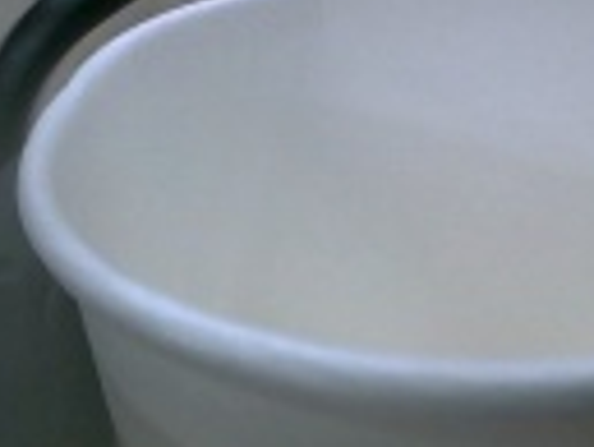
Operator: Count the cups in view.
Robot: One cup
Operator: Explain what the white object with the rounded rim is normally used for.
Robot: It is normally used for holding drinks.
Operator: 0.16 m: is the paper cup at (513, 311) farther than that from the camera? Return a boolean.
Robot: False
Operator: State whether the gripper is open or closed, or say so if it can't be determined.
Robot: Can't be determined
